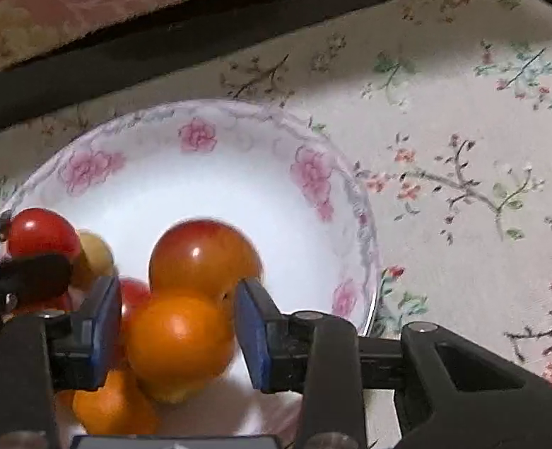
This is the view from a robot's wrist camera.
camera-to-spot at pixel x=128, y=377 distance: 17.0 centimetres
range to the spot at pixel x=185, y=32: 26.3 centimetres
line length the spot at pixel x=185, y=32 to the spot at pixel x=174, y=197: 9.0 centimetres
distance camera to the spot at pixel x=253, y=361: 10.9 centimetres
